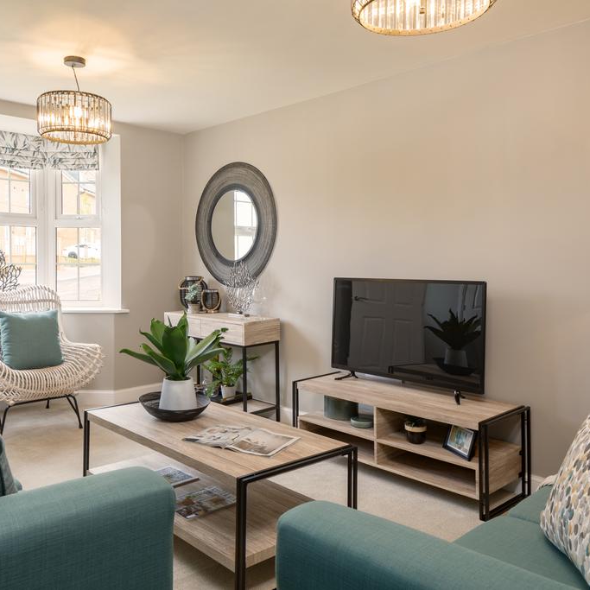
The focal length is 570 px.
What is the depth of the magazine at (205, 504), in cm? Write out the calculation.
Opposite edges: (176, 512), (231, 493)
Physical size: about 24.8 cm
Apparent size = sqrt((231 - 176)^2 + (512 - 493)^2) = 58 px
Depth = focal length * physical size / apparent size = 570 * 24.8 / 58 = 243.7 cm
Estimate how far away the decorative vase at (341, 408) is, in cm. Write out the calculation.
Opposite edges: (323, 406), (358, 414)
Physical size: about 22.4 cm
Apparent size = sqrt((358 - 323)^2 + (414 - 406)^2) = 36 px
Depth = focal length * physical size / apparent size = 570 * 22.4 / 36 = 354.7 cm
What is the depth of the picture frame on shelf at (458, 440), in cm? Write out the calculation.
Opposite edges: (445, 440), (474, 452)
Physical size: about 16.1 cm
Apparent size = sqrt((474 - 445)^2 + (452 - 440)^2) = 31 px
Depth = focal length * physical size / apparent size = 570 * 16.1 / 31 = 296.0 cm
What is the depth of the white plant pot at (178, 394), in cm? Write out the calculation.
Opposite edges: (160, 397), (196, 397)
Physical size: about 17.1 cm
Apparent size = 196 - 160 = 36 px
Depth = focal length * physical size / apparent size = 570 * 17.1 / 36 = 270.8 cm
